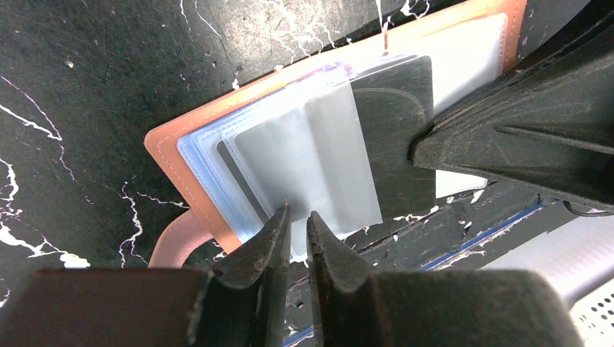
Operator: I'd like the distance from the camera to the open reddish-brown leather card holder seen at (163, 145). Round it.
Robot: 12 centimeters
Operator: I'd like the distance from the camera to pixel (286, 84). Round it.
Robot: 12 centimeters
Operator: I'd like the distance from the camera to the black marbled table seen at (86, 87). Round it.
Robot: 10 centimeters
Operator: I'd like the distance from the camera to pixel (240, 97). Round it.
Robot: 12 centimeters
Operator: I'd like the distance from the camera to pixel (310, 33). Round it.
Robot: 12 centimeters
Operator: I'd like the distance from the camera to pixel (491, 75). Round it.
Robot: 14 centimeters
